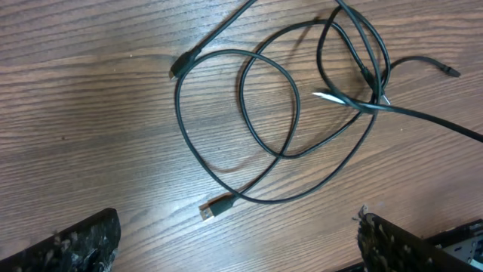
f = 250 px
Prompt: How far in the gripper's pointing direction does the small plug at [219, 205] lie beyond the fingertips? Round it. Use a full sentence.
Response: Ignoring sideways offset, the small plug at [219, 205] is ahead of the fingertips along the gripper's pointing direction by 15 centimetres.

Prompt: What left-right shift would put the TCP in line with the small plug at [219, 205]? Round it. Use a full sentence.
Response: To line the gripper up with the small plug at [219, 205], it needs to move 3 centimetres left.

